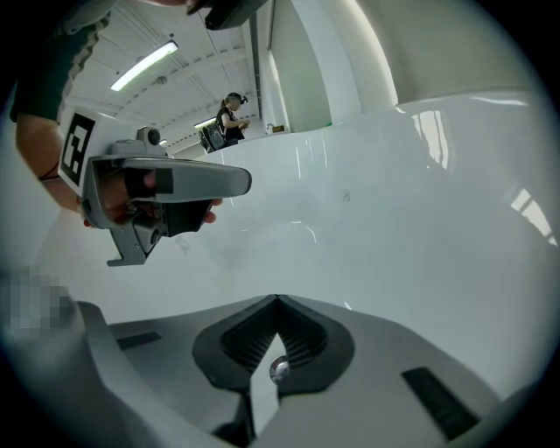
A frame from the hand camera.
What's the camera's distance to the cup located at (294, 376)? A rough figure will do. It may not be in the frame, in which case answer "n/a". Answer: n/a
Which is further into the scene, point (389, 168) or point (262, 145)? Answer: point (262, 145)
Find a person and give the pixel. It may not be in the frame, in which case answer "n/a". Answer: (228, 118)
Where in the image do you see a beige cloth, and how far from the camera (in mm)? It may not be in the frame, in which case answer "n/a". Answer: n/a
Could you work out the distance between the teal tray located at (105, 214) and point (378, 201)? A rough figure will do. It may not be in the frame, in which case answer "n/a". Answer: n/a
